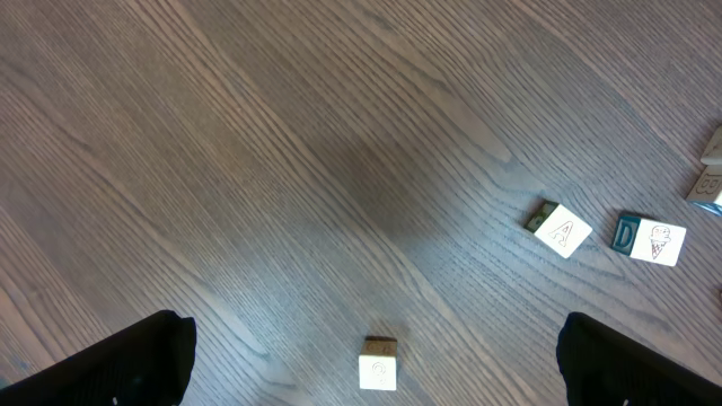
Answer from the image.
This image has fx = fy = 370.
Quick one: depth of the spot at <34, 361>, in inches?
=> 15.3 inches
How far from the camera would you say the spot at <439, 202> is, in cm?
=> 30.9 centimetres
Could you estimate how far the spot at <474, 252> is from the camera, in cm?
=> 30.9 centimetres
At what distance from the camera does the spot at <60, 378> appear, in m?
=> 0.061 metres
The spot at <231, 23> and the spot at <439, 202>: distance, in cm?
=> 24.1 centimetres
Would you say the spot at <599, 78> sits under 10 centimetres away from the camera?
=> no
